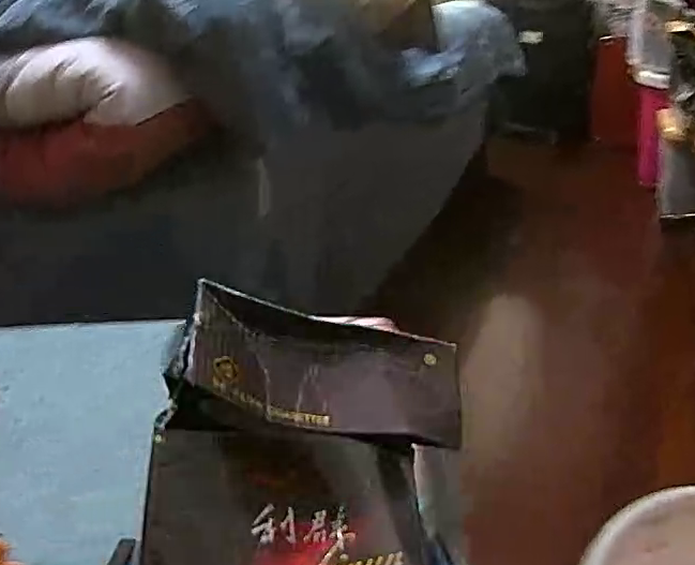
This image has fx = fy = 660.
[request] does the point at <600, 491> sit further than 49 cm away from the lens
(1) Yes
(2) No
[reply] 1
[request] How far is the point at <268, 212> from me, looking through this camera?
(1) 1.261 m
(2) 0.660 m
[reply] 2
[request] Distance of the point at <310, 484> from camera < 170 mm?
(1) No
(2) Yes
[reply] 2
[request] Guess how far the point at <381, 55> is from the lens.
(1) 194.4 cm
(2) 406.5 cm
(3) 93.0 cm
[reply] 3
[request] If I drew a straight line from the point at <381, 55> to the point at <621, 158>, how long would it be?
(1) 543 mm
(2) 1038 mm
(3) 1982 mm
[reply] 3
